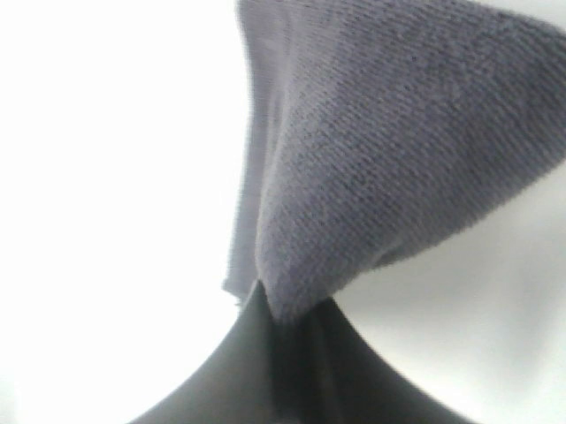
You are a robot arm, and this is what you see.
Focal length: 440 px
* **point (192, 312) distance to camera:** 11.1 inches.
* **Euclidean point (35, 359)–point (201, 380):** 14.9 inches.
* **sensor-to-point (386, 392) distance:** 2.7 inches.
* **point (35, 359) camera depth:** 14.9 inches.
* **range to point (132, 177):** 11.5 inches.
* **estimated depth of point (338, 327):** 3.5 inches.
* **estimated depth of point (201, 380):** 2.9 inches.
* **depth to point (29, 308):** 14.5 inches.
